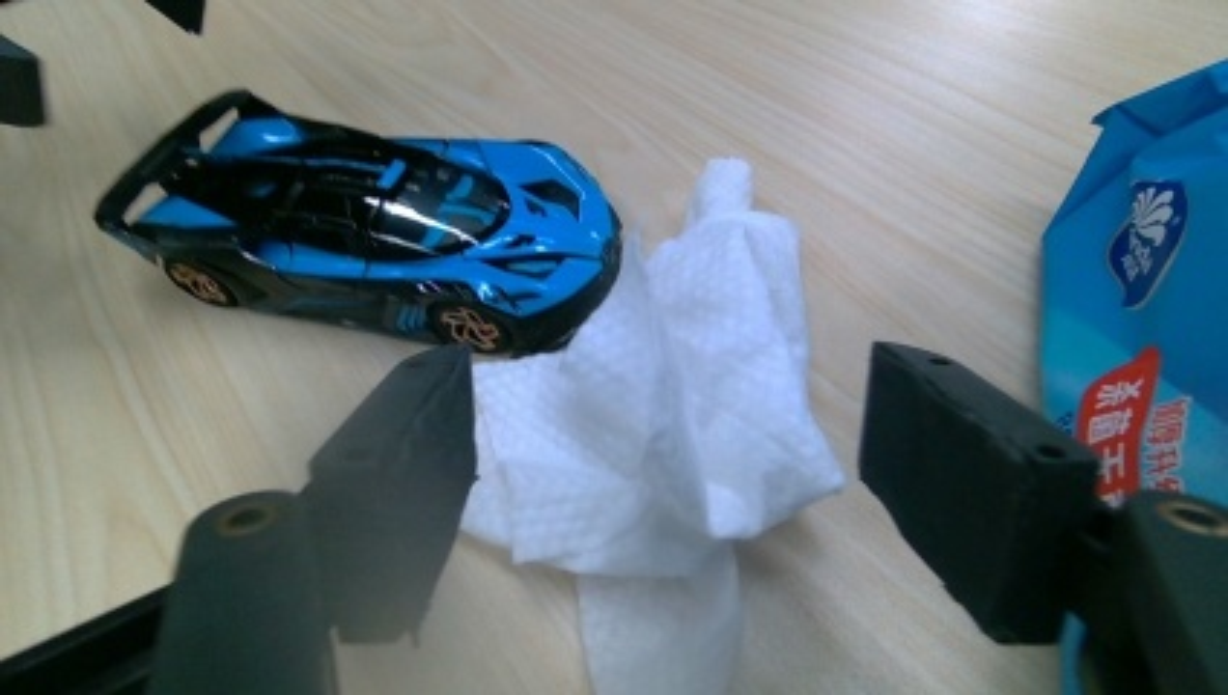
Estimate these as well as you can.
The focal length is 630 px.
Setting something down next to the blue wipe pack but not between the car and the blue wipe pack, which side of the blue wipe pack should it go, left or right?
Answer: right
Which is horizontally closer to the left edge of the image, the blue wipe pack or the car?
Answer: the car
